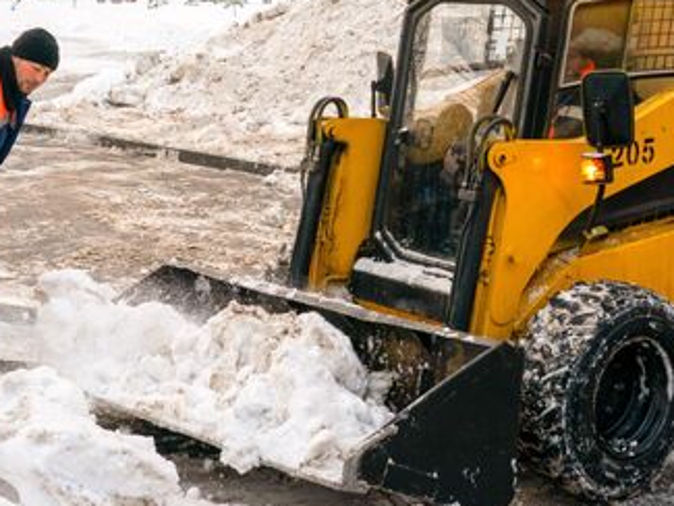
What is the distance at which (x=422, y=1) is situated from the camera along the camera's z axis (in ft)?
17.8

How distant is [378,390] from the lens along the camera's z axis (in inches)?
188

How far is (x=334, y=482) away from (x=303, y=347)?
2.27 feet

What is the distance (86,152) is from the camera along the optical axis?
1412 centimetres

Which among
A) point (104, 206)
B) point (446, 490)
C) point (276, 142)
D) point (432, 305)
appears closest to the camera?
point (446, 490)

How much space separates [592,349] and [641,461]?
0.60 m

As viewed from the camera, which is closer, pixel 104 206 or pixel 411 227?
pixel 411 227

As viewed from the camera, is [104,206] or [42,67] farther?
[104,206]

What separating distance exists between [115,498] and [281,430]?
1.98 feet

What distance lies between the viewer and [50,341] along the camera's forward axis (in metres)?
5.26

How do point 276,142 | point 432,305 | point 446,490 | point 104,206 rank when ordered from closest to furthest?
1. point 446,490
2. point 432,305
3. point 104,206
4. point 276,142

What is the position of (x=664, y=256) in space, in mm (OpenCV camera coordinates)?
(1307, 9, 5213)

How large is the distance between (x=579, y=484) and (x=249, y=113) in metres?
11.9

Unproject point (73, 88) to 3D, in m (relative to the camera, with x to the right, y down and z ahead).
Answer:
(-4.16, -2.60, 20.20)

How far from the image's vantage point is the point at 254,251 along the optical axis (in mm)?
9351

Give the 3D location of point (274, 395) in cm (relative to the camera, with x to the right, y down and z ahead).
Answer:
(-22, 49, 455)

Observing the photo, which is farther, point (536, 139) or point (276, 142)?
point (276, 142)

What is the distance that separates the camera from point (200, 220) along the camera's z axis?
10.5m

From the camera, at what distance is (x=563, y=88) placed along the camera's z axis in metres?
5.01

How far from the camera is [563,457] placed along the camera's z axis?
4.56m

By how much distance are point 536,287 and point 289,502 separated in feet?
3.96

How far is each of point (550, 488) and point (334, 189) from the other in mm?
1496

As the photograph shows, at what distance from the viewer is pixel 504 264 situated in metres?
4.74
